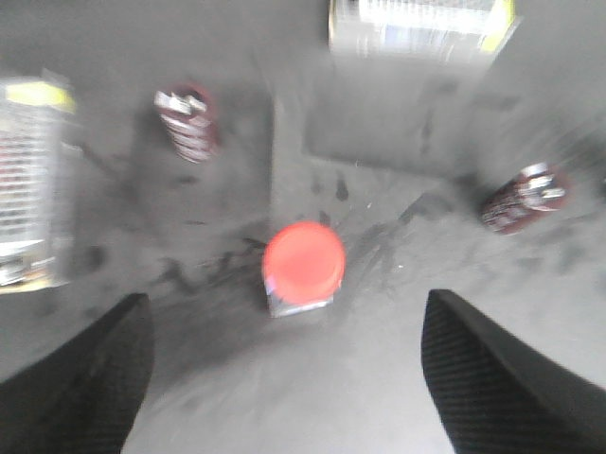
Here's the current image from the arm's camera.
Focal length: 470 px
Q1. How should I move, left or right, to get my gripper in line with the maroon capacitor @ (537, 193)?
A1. The maroon capacitor @ (537, 193)? right.

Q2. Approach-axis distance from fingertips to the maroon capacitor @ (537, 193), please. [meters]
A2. The maroon capacitor @ (537, 193): 0.152 m.

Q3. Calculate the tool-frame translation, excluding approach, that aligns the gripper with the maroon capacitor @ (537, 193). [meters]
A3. Move 0.143 m right and 0.021 m down.

